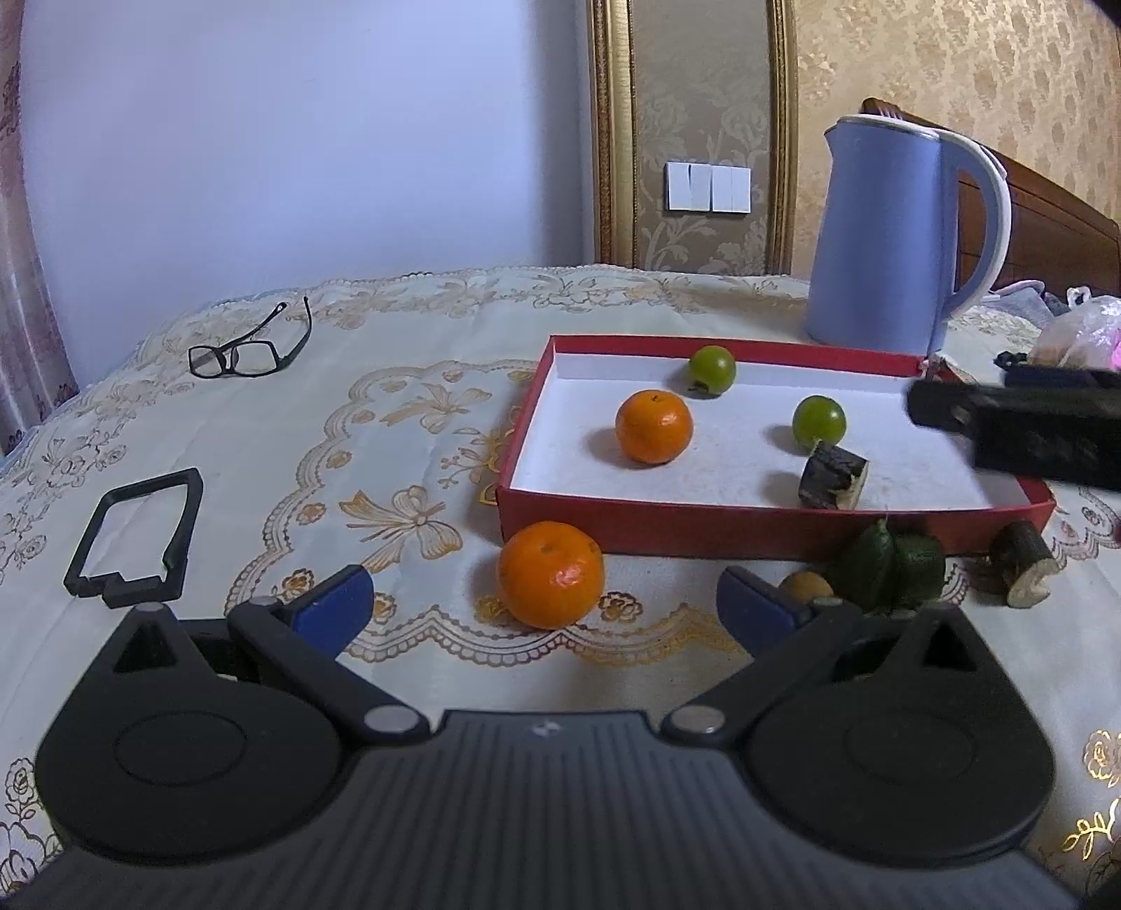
| width (the orange at pixel column 551, row 567) | 4.1 centimetres |
| more distant of the red-rimmed white tray / the orange at pixel column 551, row 567 | the red-rimmed white tray |
| camera-to-blue kettle distance | 36.7 centimetres |
